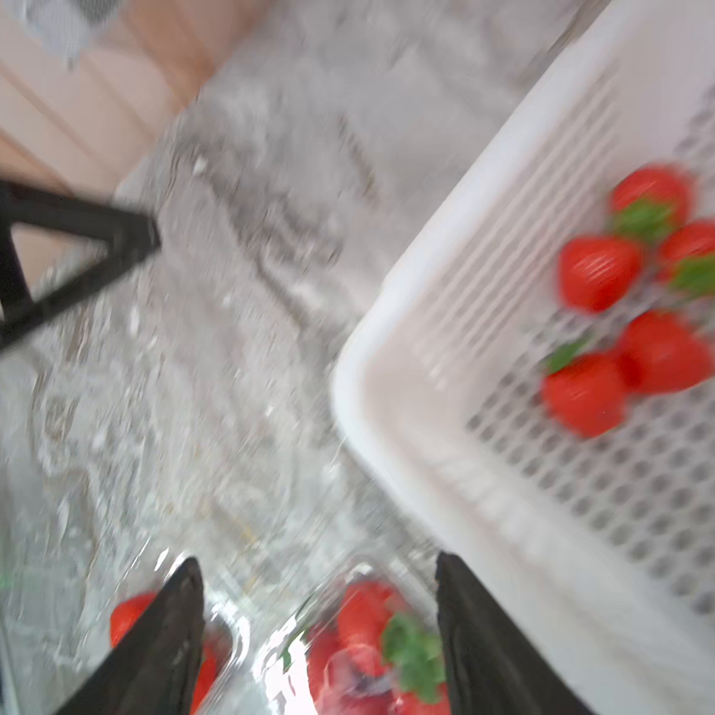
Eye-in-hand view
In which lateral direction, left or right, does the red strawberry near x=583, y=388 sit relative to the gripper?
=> right
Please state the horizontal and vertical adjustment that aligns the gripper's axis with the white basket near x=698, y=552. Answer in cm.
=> right by 18.2, then down by 8.1
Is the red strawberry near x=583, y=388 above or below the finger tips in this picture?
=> Above
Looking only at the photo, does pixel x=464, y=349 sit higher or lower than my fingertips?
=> Higher
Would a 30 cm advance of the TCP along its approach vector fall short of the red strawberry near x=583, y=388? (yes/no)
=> No
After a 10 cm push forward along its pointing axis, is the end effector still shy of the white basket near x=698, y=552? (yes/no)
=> No
